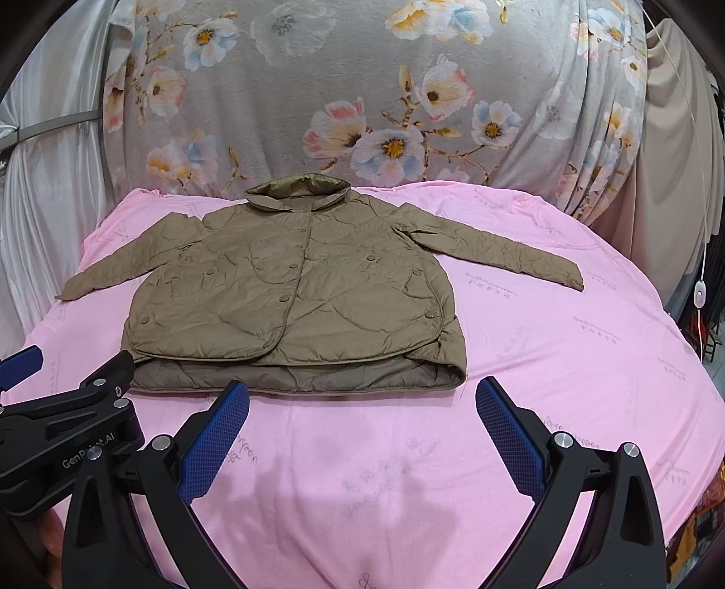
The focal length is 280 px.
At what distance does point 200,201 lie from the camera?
69.6cm

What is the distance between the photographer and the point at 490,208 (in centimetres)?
74.8

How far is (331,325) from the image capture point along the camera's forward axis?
1.019 ft

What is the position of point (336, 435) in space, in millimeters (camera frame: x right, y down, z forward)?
(-25, 120, 239)

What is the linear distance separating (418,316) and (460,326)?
53mm

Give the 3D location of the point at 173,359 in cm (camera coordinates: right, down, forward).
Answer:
(-21.6, 6.3, 26.3)

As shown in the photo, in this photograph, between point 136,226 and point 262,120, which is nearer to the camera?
point 136,226

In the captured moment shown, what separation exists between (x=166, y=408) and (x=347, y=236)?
429 mm

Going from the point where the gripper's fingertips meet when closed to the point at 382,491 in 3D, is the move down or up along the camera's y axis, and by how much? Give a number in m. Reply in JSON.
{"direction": "down", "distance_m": 0.119}

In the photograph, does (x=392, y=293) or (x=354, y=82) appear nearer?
(x=392, y=293)

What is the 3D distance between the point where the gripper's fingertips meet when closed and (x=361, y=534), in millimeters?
149

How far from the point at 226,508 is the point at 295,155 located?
80.6 cm

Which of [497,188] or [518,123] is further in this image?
[497,188]

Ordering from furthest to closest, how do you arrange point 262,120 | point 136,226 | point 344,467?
1. point 262,120
2. point 136,226
3. point 344,467

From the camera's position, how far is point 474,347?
1.074ft

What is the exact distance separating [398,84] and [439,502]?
83.7 cm

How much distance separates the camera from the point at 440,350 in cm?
28.6

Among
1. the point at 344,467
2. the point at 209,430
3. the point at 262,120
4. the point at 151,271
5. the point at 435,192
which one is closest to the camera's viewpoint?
the point at 209,430

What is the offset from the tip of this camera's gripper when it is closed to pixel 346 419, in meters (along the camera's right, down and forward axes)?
(-0.018, 0.073, 0.124)

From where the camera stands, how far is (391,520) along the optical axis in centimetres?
17.6

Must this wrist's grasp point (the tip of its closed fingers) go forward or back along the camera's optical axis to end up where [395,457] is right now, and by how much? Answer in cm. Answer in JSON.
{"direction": "forward", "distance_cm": 9.4}

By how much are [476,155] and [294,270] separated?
67.8 centimetres

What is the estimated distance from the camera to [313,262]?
43.5 centimetres

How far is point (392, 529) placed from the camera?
6.68 inches

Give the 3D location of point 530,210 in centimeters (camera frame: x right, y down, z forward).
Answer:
(52.6, -29.7, 74.3)

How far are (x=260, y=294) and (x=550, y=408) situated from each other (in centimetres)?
38.9

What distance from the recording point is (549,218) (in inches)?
28.26
